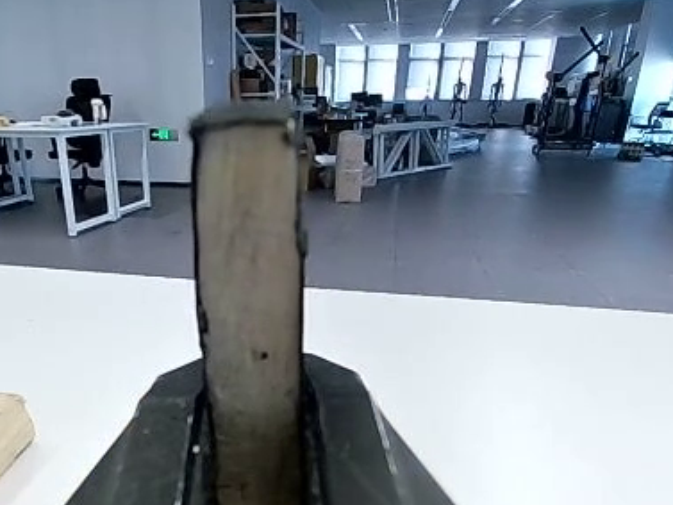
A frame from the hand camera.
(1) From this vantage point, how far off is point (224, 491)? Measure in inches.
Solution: I'd estimate 2.8 inches.
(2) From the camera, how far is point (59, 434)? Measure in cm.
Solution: Roughly 22.0 centimeters.
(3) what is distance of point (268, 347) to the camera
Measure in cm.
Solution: 7.0 centimeters, roughly.
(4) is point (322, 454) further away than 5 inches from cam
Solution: No.
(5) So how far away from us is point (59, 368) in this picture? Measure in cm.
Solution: Its depth is about 27.8 centimeters.
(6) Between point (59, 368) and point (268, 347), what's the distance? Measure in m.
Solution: ~0.258 meters
